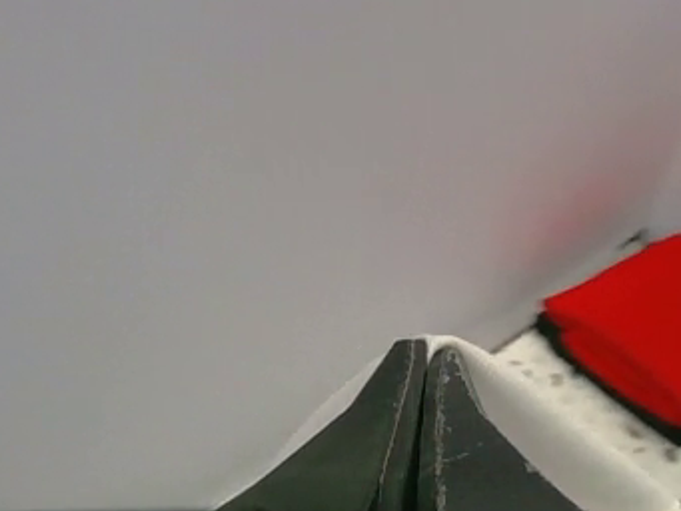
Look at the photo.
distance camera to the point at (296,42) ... 48 cm.
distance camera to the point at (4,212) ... 43 cm.
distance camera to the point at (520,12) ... 60 cm.
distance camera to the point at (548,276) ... 92 cm.
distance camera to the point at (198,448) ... 66 cm.
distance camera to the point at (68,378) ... 53 cm.
